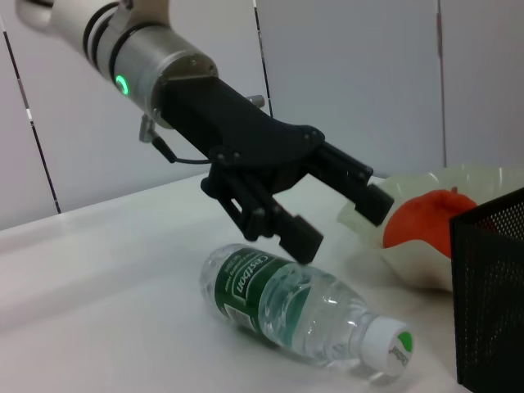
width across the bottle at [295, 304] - 2 inches
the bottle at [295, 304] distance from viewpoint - 13 inches
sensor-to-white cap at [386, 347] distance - 11 inches
